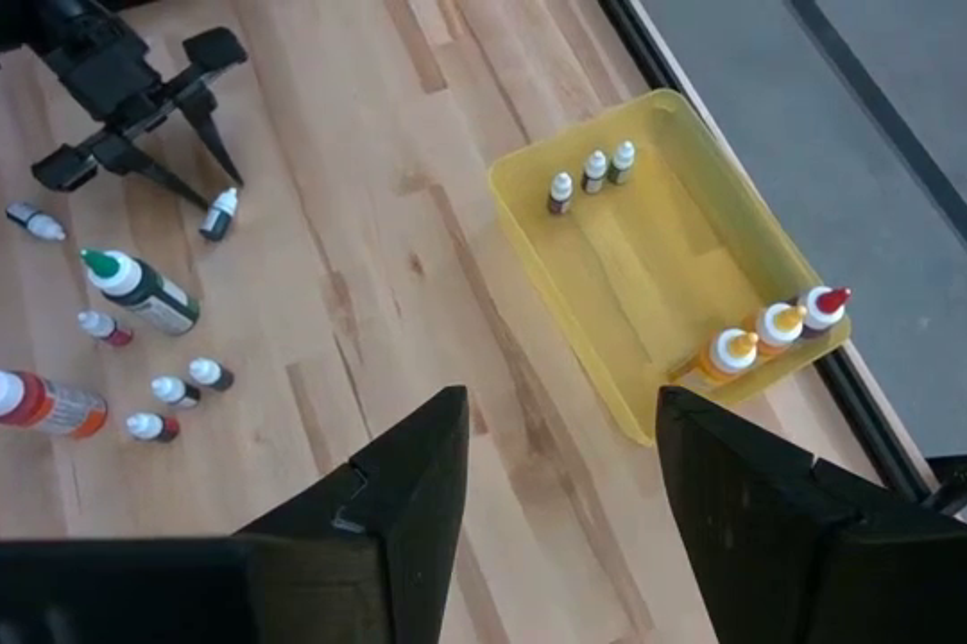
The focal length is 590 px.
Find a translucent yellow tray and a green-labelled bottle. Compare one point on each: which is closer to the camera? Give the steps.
Translucent yellow tray: pixel (668, 256), depth ≈ 51.6 cm
Green-labelled bottle: pixel (138, 288), depth ≈ 39.9 cm
Depths: 39.9 < 51.6
Closer: green-labelled bottle
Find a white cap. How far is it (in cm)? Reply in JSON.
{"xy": [561, 185], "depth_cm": 48.7}
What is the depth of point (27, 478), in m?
0.43
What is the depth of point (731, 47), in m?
1.70
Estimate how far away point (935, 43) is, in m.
1.75
